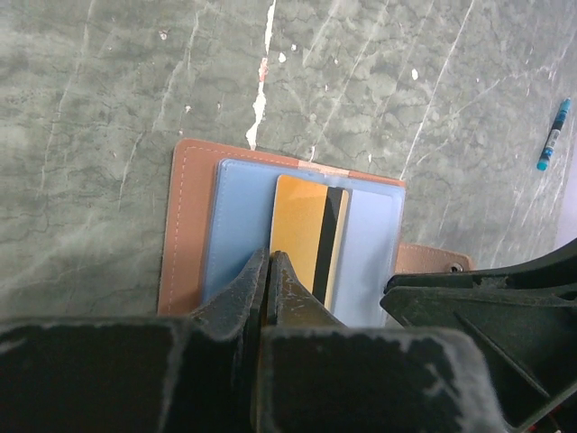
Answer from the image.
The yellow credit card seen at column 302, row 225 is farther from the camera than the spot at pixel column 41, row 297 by 54 mm.
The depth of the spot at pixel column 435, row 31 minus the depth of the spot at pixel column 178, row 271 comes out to 99 mm.
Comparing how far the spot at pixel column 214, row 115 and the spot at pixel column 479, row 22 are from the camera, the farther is the spot at pixel column 479, row 22.
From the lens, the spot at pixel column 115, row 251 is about 123 mm away.
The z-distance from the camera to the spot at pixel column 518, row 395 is 160 mm.
